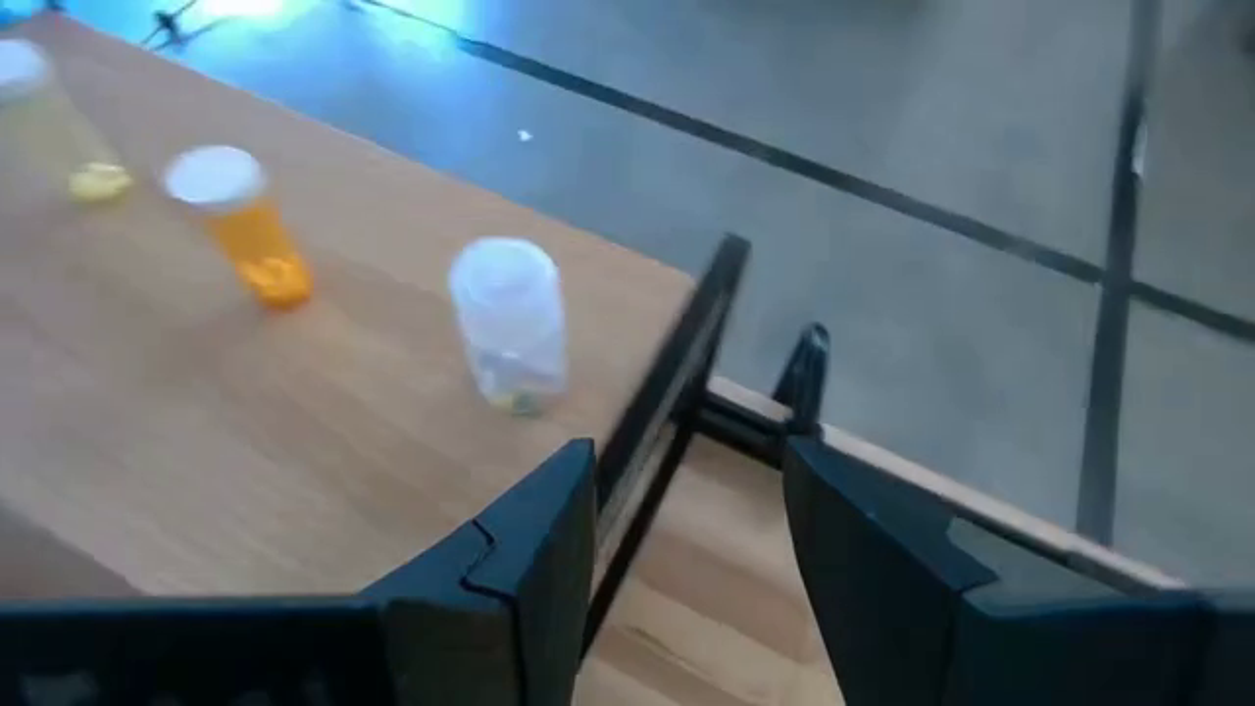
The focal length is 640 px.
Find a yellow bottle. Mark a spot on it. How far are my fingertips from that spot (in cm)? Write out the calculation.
Where the fingertips would meet: pixel (702, 462), depth ~ 10.9 cm
Yellow bottle: pixel (216, 175), depth ~ 20.7 cm
Forward = object depth - fingertip depth = 20.7 - 10.9 = 9.8 cm
Right of the fingertips ~ -15.0 cm
Down from the fingertips ~ -7.7 cm
Straight-line distance = sqrt(forward**2 + right**2 + down**2) = sqrt(9.8**2 + (-15.0)**2 + (-7.7)**2) = 19.5 cm
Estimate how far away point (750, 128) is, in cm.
189.1
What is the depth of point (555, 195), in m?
1.68
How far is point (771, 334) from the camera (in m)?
1.47
